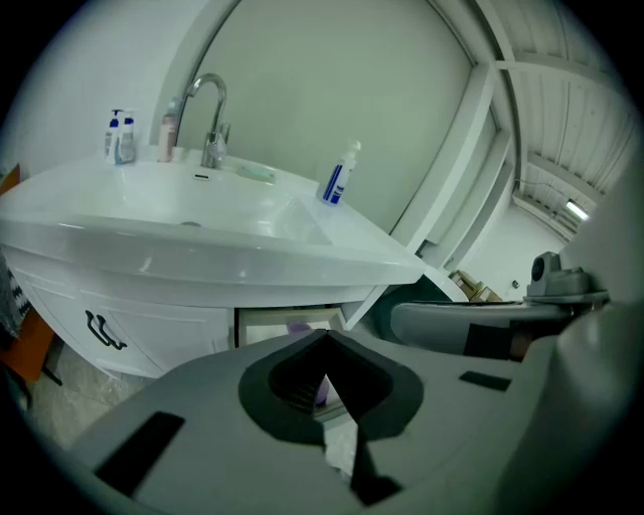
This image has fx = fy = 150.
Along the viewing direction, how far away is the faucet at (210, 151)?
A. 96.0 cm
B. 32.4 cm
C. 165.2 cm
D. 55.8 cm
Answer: B.
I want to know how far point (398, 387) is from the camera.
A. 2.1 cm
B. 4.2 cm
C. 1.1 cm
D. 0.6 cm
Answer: B.
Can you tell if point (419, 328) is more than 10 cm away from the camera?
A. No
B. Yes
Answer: A.
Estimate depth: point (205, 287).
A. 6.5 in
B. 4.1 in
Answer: A.
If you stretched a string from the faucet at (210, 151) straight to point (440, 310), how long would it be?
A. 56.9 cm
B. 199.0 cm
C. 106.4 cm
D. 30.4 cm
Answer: A.
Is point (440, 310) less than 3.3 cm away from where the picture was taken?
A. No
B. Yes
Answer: A.
